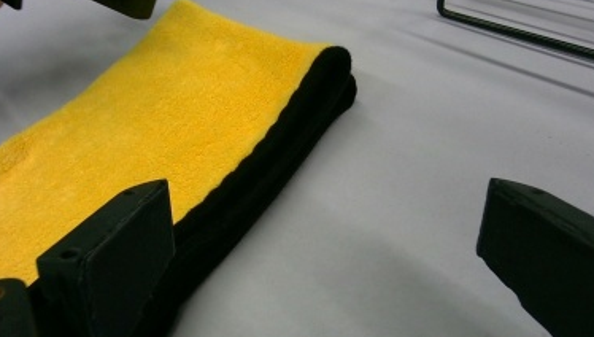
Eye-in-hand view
3D distance between point (140, 253) and point (270, 124):
4.1 inches
depth at point (416, 26):
8.5 inches
point (37, 5)/point (138, 298) farther from lens:
Point (37, 5)
farther from camera (point (219, 70) vs point (140, 253)):
Point (219, 70)
nearer to lens (point (270, 124) / point (262, 315)):
Point (262, 315)
